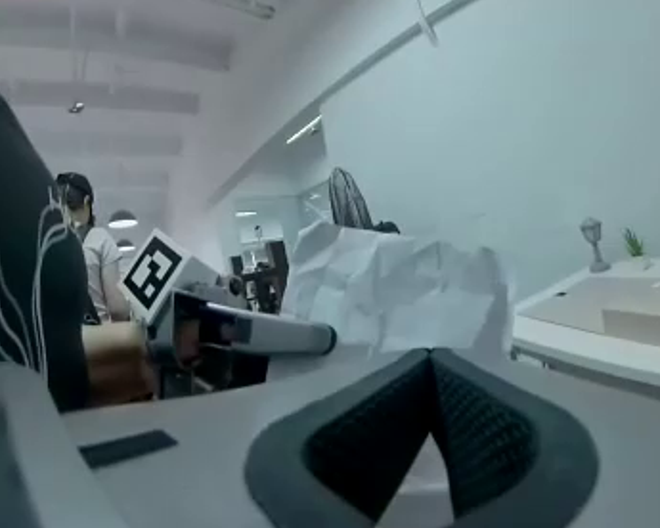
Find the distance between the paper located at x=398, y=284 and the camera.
221 mm
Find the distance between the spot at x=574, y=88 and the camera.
682 mm
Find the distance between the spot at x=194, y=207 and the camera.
4799 mm
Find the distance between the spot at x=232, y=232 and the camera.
4673 mm
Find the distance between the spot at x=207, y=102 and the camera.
3853 mm
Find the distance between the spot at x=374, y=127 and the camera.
1563 mm
